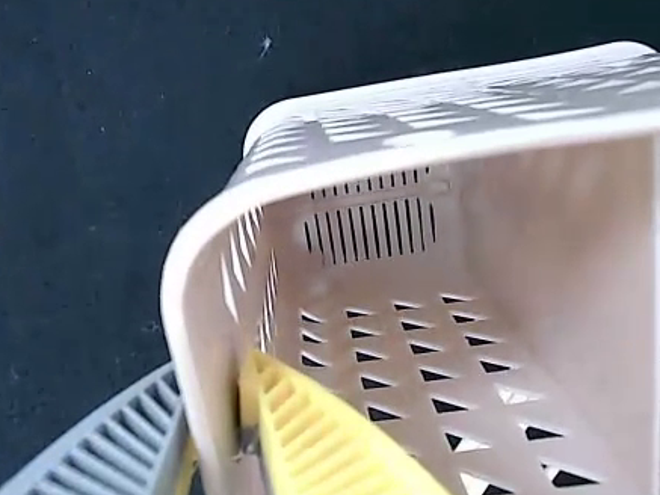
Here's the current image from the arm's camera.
1. Where along the depth axis is pixel 188,172, counting from the camera?
I'd estimate 24.7 cm.
2. Guess how far pixel 618,417 is from the lens.
That's 15.9 cm.
3. Judge whether pixel 384,261 lies more than 41 cm away from the camera. (yes/no)
no
